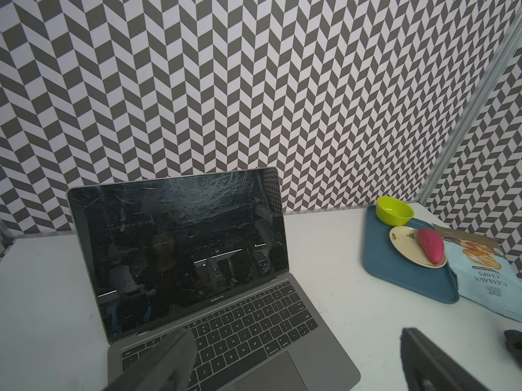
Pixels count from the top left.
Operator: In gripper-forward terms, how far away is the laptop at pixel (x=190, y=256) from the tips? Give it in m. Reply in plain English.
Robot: Still 0.220 m.
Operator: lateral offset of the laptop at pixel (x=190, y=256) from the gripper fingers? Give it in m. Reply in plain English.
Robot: Roughly 0.140 m left for the laptop at pixel (x=190, y=256).
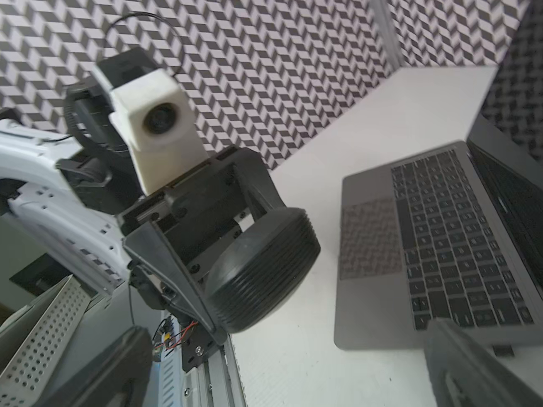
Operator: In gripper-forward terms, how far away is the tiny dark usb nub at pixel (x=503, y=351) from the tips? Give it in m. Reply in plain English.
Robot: Still 0.086 m.
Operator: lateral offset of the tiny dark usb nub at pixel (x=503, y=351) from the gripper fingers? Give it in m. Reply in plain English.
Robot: Roughly 0.207 m right for the tiny dark usb nub at pixel (x=503, y=351).
